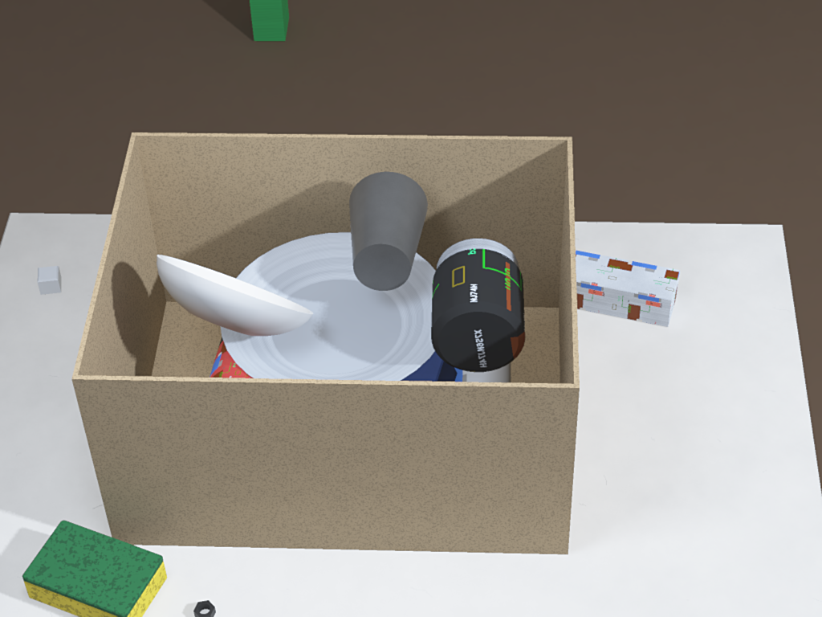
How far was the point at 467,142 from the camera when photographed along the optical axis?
154.1 cm

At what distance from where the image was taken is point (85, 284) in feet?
5.686

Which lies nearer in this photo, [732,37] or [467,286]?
[467,286]

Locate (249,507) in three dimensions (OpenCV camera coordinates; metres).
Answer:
(-0.138, 0.170, 1.459)

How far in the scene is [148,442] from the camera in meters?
1.401

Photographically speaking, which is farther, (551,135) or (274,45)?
(274,45)

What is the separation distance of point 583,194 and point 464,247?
1505mm

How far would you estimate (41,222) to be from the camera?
179.9 cm

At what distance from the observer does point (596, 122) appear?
308.1cm

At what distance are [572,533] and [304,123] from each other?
1718 mm

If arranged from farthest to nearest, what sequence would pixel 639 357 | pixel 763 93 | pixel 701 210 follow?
pixel 763 93 > pixel 701 210 > pixel 639 357

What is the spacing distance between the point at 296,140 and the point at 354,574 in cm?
39.3

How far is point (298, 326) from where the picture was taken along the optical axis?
4.784ft

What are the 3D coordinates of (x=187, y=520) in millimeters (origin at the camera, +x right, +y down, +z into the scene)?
(-193, 183, 1476)

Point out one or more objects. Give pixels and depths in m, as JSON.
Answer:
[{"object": "sponge", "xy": [94, 574], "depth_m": 1.447}, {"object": "plate", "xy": [339, 319], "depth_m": 1.531}]

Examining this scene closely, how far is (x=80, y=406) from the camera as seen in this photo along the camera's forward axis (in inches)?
54.01

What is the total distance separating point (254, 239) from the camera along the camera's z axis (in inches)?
64.59

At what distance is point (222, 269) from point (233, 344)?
19.4 cm
